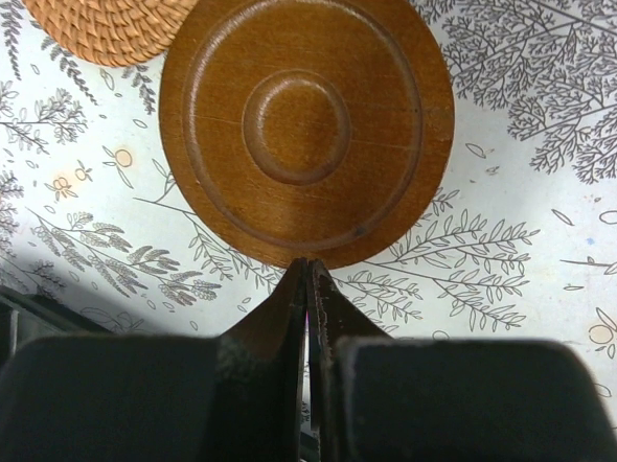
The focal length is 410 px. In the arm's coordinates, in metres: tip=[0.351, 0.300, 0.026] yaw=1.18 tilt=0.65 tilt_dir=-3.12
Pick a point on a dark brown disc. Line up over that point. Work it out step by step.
Dark brown disc: at (307, 96)
Spot straight below the gripper: (322, 249)
Gap right in the image ≈ -0.003 m
Gap up in the image ≈ 0.060 m
Image right, in the arm's axes = (cos(yaw), sin(yaw)) = (cos(1.18), sin(1.18)) = (0.381, 0.925)
Image up, in the arm's axes = (-sin(yaw), cos(yaw)) = (-0.925, 0.381)
Move = gap right * image right + gap up * image up = -0.003 * (0.381, 0.925) + 0.060 * (-0.925, 0.381) = (-0.057, 0.020) m
New position = tip + move = (0.351, 0.300) + (-0.057, 0.020) = (0.294, 0.320) m
Length of the move = sqrt((-0.057)^2 + 0.020^2) = 0.060 m
Lined up before moving (within 0.02 m)? 0.060 >= 0.02, so no
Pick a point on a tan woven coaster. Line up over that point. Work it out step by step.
Tan woven coaster: at (112, 12)
Spot straight below the gripper: (322, 249)
Gap right in the image ≈ -0.083 m
Gap up in the image ≈ 0.092 m
Image right, in the arm's axes = (cos(yaw), sin(yaw)) = (cos(1.18), sin(1.18)) = (0.381, 0.925)
Image up, in the arm's axes = (-sin(yaw), cos(yaw)) = (-0.925, 0.381)
Move = gap right * image right + gap up * image up = -0.083 * (0.381, 0.925) + 0.092 * (-0.925, 0.381) = (-0.117, -0.042) m
New position = tip + move = (0.351, 0.300) + (-0.117, -0.042) = (0.234, 0.258) m
Length of the move = sqrt((-0.117)^2 + (-0.042)^2) = 0.124 m
Lined up before moving (within 0.02 m)? 0.124 >= 0.02, so no
